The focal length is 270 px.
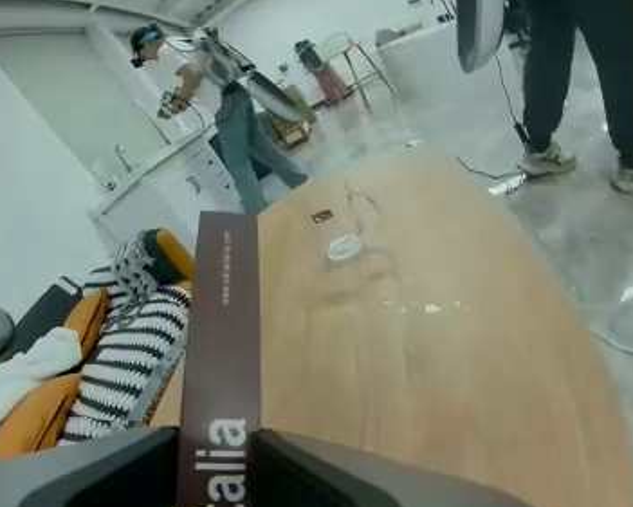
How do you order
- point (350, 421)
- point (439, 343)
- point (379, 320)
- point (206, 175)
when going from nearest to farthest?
1. point (350, 421)
2. point (439, 343)
3. point (379, 320)
4. point (206, 175)

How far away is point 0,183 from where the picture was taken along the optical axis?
0.713 metres

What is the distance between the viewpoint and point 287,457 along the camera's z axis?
75mm

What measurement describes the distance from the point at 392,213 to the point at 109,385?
734 millimetres

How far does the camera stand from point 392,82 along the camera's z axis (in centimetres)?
320.6

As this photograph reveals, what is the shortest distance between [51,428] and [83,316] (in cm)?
47.6

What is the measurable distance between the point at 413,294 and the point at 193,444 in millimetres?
275

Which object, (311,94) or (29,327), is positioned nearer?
(29,327)

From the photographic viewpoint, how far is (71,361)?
55.4cm

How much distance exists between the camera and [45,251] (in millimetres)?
854

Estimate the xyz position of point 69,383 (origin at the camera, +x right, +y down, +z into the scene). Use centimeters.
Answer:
(-63.0, 34.2, 46.8)

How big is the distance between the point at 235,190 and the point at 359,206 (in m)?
1.748

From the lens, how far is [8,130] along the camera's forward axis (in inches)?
31.47

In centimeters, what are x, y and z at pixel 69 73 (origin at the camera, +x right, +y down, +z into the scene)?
(-193.2, -172.0, 155.1)

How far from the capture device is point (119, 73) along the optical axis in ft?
7.210

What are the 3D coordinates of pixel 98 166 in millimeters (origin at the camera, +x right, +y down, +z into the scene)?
(-1224, -572, 1254)

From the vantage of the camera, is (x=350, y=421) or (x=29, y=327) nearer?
(x=350, y=421)

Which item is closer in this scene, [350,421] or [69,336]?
[350,421]

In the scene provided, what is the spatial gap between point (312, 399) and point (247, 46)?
524.8 cm

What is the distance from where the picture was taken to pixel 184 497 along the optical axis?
0.070m

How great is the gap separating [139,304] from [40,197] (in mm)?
897

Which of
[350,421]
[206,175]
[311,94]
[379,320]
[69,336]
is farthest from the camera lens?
[311,94]

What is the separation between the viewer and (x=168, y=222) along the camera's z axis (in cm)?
125.5
